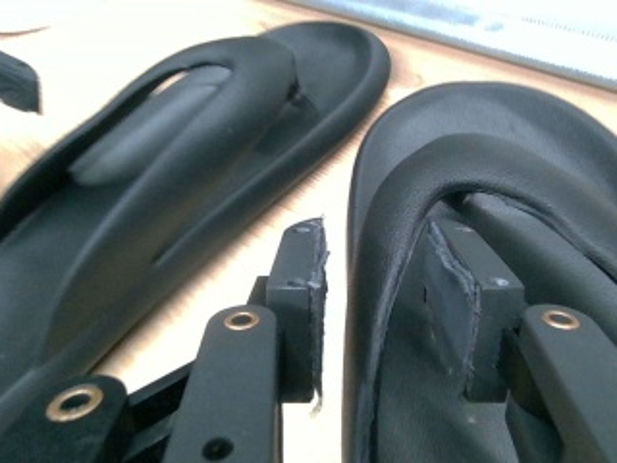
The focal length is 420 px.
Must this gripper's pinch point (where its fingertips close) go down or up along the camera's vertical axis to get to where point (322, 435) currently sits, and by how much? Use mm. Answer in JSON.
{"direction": "down", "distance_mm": 66}

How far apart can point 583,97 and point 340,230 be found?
128 mm

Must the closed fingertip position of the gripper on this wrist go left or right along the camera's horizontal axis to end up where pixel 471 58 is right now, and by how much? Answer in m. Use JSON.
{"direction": "right", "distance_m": 0.069}

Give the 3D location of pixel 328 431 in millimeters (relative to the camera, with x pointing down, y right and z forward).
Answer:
(71, 7, 148)

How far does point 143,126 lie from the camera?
0.210 m

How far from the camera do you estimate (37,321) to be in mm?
185

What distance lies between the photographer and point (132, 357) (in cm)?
19.1

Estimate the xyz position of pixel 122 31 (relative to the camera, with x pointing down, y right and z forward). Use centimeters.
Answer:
(-16.4, -15.1, 35.4)

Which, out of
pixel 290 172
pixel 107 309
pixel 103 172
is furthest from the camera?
pixel 103 172

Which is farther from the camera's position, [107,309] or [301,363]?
[107,309]

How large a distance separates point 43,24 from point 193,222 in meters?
0.344

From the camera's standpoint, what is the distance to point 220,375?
59mm

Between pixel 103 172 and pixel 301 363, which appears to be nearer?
pixel 301 363

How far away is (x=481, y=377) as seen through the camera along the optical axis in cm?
7.3

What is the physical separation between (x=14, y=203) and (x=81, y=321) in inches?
3.07

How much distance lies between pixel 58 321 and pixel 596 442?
0.177m

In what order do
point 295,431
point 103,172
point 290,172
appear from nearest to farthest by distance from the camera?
point 295,431 < point 290,172 < point 103,172

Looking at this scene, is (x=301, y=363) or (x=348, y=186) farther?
(x=348, y=186)

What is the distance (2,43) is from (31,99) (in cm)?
26.3

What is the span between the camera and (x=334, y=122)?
0.652 feet

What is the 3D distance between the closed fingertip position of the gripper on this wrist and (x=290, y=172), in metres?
0.094

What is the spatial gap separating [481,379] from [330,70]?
18.6cm

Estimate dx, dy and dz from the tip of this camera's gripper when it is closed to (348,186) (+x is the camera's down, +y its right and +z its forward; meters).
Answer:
(-0.028, 0.001, 0.089)

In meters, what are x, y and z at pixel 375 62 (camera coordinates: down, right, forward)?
(-0.086, 0.034, 0.211)

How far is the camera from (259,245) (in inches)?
7.84

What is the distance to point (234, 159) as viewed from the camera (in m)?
0.176

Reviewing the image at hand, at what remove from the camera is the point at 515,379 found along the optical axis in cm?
6.6
